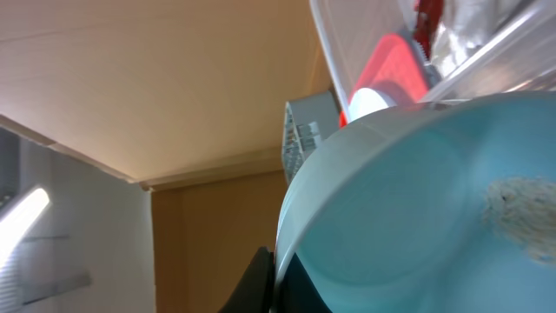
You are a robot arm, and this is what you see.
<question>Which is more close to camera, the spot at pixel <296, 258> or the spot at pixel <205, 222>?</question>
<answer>spot at pixel <296, 258></answer>
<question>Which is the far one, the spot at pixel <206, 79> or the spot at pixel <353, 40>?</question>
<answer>spot at pixel <206, 79></answer>
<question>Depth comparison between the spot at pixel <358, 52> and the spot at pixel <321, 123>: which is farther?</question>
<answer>spot at pixel <321, 123></answer>
